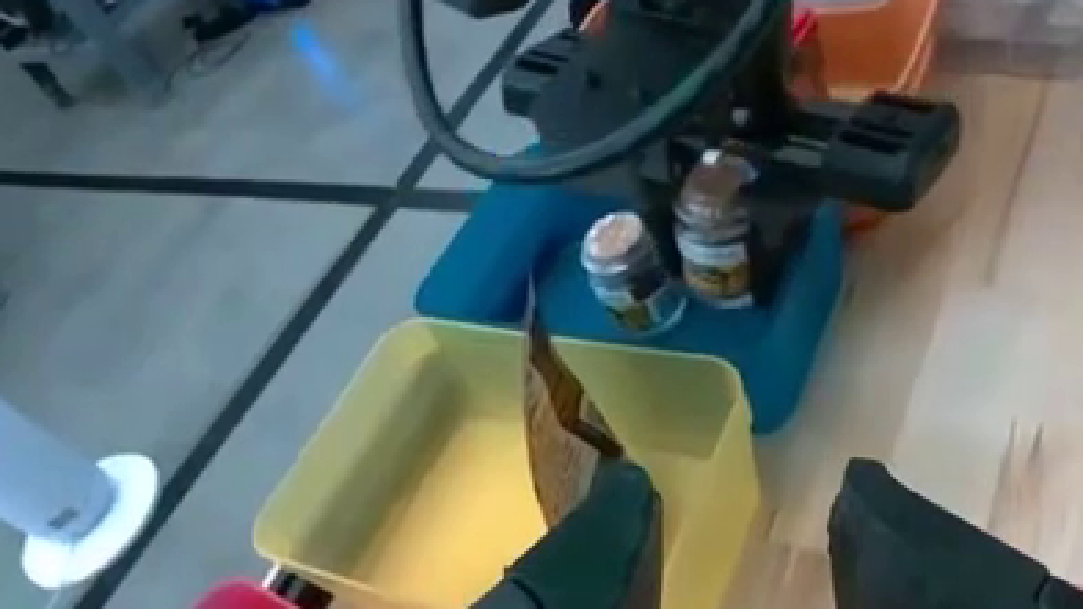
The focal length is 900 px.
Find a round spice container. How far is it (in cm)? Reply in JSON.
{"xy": [635, 287], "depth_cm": 45.4}
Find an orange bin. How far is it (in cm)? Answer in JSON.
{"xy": [866, 42], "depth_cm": 52.5}
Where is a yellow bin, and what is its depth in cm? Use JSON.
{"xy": [403, 511], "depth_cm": 44.8}
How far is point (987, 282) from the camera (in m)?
0.435
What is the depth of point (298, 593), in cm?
39.3
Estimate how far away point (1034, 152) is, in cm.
48.3
